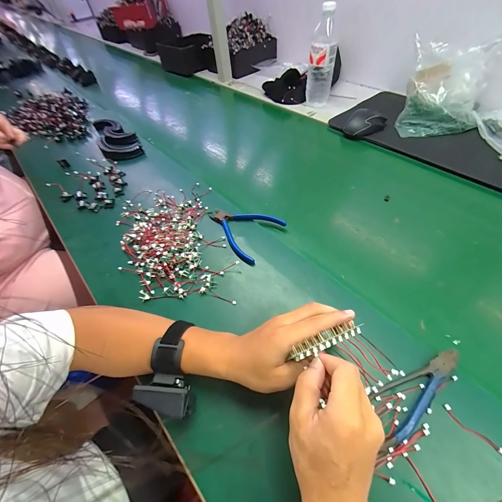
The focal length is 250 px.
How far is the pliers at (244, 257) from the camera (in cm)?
45.6
